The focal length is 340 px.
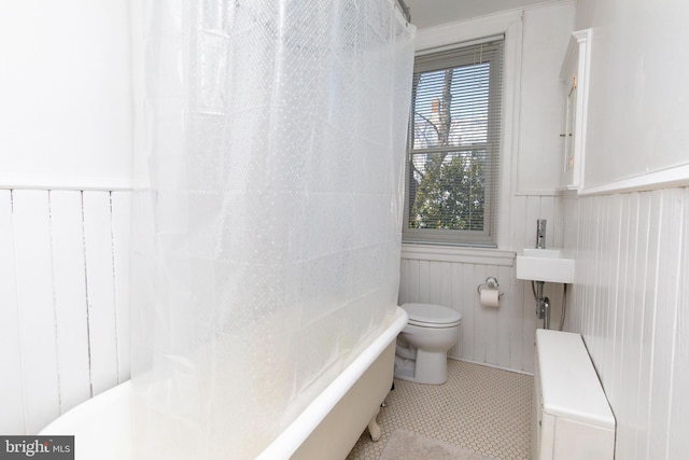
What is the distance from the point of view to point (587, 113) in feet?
5.31

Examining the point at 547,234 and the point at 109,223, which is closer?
the point at 109,223

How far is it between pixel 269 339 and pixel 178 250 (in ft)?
1.07

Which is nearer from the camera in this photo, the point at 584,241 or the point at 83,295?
the point at 83,295

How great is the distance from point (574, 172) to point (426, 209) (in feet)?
3.79

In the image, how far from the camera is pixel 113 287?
110 centimetres

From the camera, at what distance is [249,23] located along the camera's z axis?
0.80 metres

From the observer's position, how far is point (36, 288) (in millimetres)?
912

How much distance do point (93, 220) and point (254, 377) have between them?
684mm

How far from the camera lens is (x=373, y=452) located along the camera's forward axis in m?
1.63

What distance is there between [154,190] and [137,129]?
0.63ft

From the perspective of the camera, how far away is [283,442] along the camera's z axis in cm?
85

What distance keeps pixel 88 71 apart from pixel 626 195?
159 centimetres

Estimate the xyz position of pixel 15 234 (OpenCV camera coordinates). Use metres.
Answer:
(-0.83, 0.01, 0.86)

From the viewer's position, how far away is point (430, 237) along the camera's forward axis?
2746 millimetres

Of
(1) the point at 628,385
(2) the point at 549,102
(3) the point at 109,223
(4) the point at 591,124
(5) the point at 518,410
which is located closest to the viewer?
(1) the point at 628,385

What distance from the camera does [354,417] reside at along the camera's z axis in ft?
4.52

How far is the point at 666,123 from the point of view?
0.72m

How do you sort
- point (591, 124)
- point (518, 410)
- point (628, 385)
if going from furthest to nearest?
point (518, 410)
point (591, 124)
point (628, 385)

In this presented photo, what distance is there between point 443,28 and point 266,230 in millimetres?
2523

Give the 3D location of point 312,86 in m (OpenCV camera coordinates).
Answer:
(-0.09, -0.38, 0.92)

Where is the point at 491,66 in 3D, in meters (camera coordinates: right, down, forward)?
(1.08, -1.20, 2.52)

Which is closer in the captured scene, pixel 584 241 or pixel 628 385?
pixel 628 385
